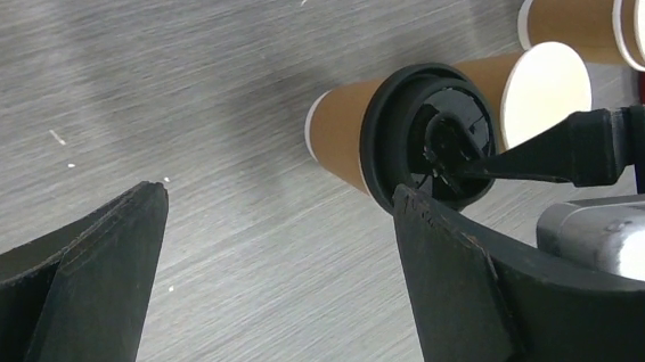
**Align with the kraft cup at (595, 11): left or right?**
right

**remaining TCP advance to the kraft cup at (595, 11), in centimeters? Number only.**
19.9

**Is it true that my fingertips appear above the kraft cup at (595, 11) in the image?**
no

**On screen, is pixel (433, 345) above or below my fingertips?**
below

